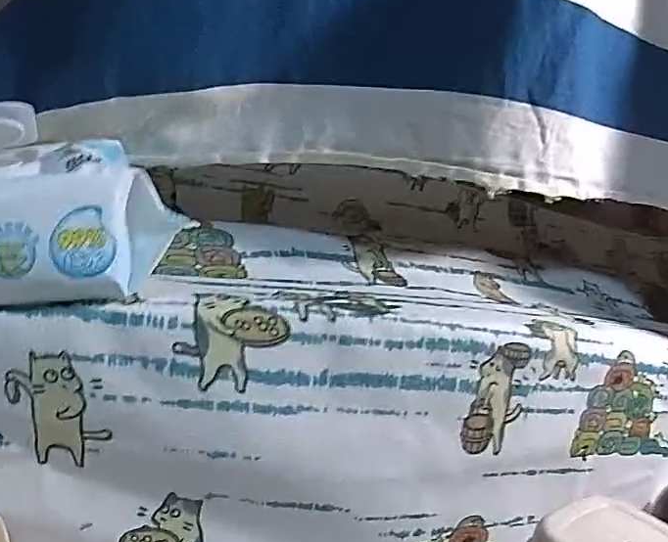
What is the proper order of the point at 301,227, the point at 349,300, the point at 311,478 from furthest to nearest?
1. the point at 301,227
2. the point at 349,300
3. the point at 311,478

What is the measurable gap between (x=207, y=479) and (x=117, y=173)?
0.130 meters

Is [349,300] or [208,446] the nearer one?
[208,446]

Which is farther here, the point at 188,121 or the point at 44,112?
the point at 188,121

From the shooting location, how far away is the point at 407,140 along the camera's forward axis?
0.994ft

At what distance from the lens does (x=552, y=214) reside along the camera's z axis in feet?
1.580

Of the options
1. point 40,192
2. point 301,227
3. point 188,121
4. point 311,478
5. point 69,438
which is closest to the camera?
point 40,192

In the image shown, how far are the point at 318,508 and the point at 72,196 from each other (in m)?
0.169

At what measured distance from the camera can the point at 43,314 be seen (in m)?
0.206

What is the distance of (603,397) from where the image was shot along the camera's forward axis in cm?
31.0

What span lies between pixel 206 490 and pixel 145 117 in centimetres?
18.6

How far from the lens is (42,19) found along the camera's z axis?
0.243m

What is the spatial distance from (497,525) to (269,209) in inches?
9.26

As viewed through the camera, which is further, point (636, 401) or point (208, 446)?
point (636, 401)

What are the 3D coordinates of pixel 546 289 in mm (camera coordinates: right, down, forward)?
(144, 6, 392)

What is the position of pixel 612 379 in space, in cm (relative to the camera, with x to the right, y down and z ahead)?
(15.8, 5.0, 30.9)

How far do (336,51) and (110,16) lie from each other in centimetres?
11.2

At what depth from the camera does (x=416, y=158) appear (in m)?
0.303

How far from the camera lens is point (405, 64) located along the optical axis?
29.9cm

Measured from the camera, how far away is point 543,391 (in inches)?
11.45

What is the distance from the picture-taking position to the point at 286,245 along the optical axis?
13.30 inches

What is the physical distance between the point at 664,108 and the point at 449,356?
24.9 centimetres

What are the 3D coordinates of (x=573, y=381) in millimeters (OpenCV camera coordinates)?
(128, 50, 298)
